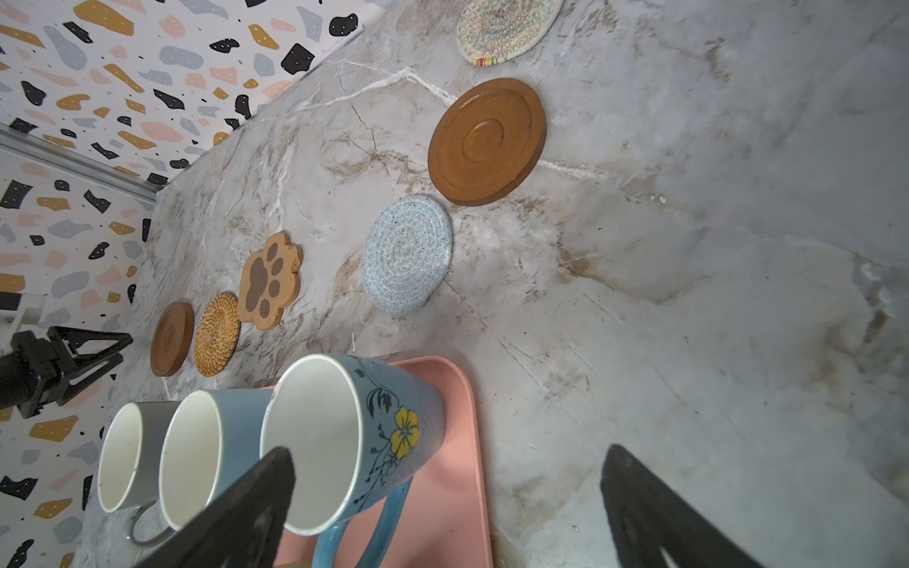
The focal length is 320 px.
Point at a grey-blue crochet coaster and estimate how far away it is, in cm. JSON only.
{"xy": [408, 243], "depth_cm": 29.8}
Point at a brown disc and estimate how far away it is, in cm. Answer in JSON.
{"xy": [487, 143], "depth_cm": 27.8}
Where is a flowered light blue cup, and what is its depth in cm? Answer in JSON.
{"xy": [326, 395], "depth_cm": 20.8}
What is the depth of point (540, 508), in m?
0.200
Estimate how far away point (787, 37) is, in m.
0.191
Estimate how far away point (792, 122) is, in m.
0.181
